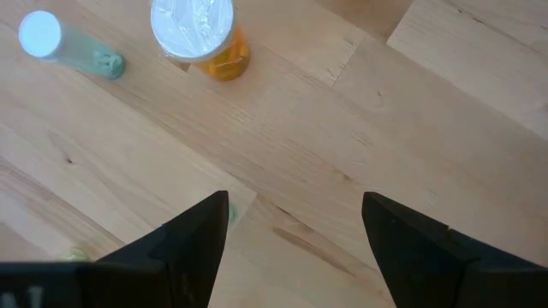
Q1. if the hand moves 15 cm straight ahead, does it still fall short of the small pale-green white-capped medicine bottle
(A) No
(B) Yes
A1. (A)

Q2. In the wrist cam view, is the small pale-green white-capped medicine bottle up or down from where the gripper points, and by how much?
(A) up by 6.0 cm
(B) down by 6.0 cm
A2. (A)

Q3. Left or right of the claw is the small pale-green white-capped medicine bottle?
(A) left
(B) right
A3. (A)

